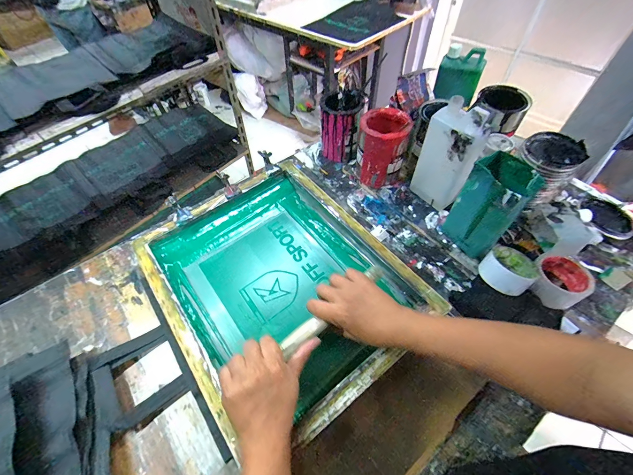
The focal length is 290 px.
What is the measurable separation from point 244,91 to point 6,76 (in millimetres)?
1464

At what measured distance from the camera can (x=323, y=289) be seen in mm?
432

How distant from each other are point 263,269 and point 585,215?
2.115 feet

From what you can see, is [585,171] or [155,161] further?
[585,171]

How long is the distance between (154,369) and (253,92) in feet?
7.606

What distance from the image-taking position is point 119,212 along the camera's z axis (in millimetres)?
1173

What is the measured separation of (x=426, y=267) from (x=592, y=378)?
0.308 metres

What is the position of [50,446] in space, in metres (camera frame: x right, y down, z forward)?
(-0.361, 0.284, 0.395)

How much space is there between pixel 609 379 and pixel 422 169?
1.518ft

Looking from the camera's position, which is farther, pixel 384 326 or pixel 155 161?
pixel 155 161

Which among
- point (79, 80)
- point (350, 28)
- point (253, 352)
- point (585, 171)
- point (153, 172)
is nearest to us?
point (253, 352)

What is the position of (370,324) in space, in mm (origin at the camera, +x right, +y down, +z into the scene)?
(74, 118, 396)

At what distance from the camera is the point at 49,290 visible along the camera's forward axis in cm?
59.6

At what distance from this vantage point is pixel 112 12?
6.278 ft

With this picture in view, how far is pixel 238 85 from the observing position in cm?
230.9

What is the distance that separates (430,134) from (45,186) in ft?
5.245

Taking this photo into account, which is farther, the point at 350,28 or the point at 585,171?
the point at 585,171

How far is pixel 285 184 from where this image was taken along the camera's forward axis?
0.719m

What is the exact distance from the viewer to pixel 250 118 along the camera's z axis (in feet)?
7.993

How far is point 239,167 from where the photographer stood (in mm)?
1925

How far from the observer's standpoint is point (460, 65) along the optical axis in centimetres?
66.9

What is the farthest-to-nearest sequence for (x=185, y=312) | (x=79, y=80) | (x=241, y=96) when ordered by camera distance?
(x=241, y=96)
(x=79, y=80)
(x=185, y=312)

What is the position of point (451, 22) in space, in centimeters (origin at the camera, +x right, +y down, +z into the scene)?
(84.8, -135.3, 182.4)
